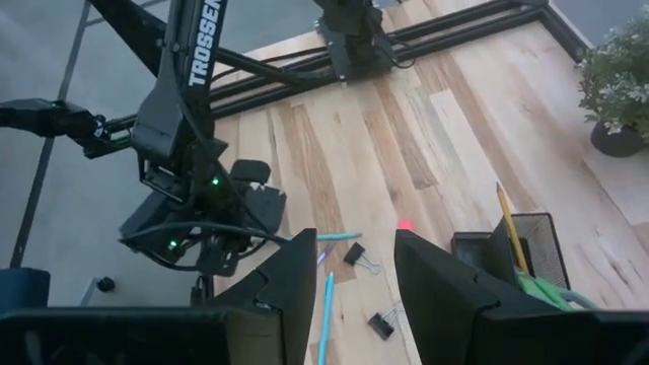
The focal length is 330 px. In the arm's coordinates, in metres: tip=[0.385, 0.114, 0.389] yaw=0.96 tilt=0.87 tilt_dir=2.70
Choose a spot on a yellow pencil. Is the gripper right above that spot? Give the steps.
Yellow pencil: pixel (512, 232)
Going straight down, the gripper lands at: (388, 331)
Gap right in the image ≈ 0.161 m
Gap up in the image ≈ 0.103 m
Image right, in the arm's axes = (cos(yaw), sin(yaw)) = (cos(0.96), sin(0.96)) = (0.574, 0.819)
Image up, in the arm's axes = (-sin(yaw), cos(yaw)) = (-0.819, 0.574)
Move = gap right * image right + gap up * image up = 0.161 * (0.574, 0.819) + 0.103 * (-0.819, 0.574) = (0.008, 0.191) m
New position = tip + move = (0.385, 0.114) + (0.008, 0.191) = (0.393, 0.305) m
Length of the move = sqrt(0.008^2 + 0.191^2) = 0.191 m
Lined up (within 0.02 m)? 0.191 >= 0.02, so no
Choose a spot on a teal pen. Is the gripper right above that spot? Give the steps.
Teal pen: pixel (330, 277)
Going straight down, the gripper lands at: (388, 331)
Gap right in the image ≈ -0.083 m
Gap up in the image ≈ 0.078 m
Image right, in the arm's axes = (cos(yaw), sin(yaw)) = (cos(0.96), sin(0.96)) = (0.574, 0.819)
Image up, in the arm's axes = (-sin(yaw), cos(yaw)) = (-0.819, 0.574)
Move = gap right * image right + gap up * image up = -0.083 * (0.574, 0.819) + 0.078 * (-0.819, 0.574) = (-0.112, -0.023) m
New position = tip + move = (0.385, 0.114) + (-0.112, -0.023) = (0.273, 0.091) m
Length of the move = sqrt((-0.112)^2 + (-0.023)^2) = 0.114 m
Lined up (within 0.02 m)? 0.114 >= 0.02, so no
